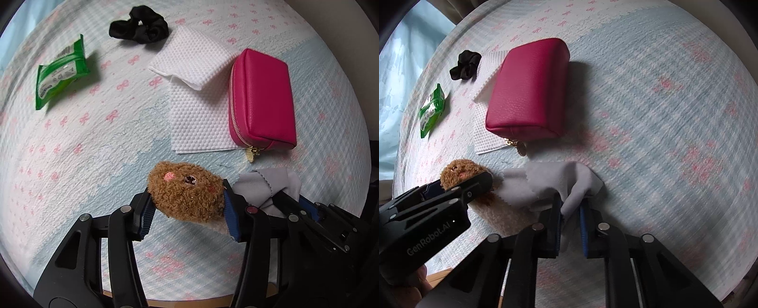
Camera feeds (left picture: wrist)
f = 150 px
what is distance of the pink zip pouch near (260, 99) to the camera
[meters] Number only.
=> 0.108
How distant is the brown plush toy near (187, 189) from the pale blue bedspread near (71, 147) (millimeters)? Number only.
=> 147
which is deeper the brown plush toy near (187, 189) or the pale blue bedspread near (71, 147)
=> pale blue bedspread
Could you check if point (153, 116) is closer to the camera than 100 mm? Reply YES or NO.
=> NO
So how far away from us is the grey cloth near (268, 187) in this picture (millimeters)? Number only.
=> 122
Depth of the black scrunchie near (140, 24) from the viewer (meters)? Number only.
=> 0.127
